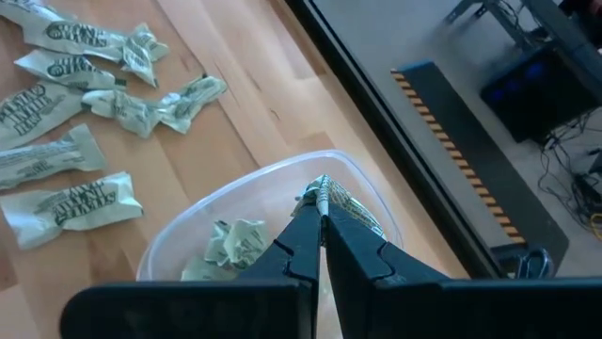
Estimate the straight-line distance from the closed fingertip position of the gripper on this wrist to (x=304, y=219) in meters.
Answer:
0.021

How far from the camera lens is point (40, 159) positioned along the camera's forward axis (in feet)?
0.524

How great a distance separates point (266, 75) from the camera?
269 mm

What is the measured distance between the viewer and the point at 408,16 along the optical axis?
2326 millimetres

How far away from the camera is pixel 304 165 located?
0.795 ft

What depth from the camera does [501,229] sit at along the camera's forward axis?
1.671 m

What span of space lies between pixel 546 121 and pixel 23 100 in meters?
2.571

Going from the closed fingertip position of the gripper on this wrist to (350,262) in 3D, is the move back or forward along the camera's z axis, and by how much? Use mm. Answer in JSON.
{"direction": "back", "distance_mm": 35}

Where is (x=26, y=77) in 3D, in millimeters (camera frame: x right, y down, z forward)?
(-166, -55, 185)

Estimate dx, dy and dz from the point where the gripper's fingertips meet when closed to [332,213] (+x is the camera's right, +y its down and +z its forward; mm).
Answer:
(0, -4, -12)

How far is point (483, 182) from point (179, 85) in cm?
194.0

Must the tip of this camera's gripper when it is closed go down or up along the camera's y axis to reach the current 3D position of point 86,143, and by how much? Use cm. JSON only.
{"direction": "up", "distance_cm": 3.2}

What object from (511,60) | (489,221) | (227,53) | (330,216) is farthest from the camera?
(511,60)

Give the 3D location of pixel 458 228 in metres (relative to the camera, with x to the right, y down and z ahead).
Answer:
(0.141, 0.054, 0.270)

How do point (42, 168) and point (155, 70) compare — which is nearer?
point (42, 168)

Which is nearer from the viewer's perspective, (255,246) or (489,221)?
(255,246)

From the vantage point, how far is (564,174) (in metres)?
2.222

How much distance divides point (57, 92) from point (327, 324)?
21.9 cm

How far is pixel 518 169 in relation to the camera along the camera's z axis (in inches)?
78.45

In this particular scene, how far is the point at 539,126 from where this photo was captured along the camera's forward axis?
6.690ft

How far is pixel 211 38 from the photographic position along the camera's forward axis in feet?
0.857

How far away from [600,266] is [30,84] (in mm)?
2740

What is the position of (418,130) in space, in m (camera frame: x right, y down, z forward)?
(0.683, -0.214, 1.753)

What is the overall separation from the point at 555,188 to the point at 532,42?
1.220 meters

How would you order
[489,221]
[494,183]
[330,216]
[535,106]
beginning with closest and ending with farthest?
[330,216] → [489,221] → [494,183] → [535,106]

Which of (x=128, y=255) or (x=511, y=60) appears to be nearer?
(x=128, y=255)

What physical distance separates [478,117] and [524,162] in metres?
0.435
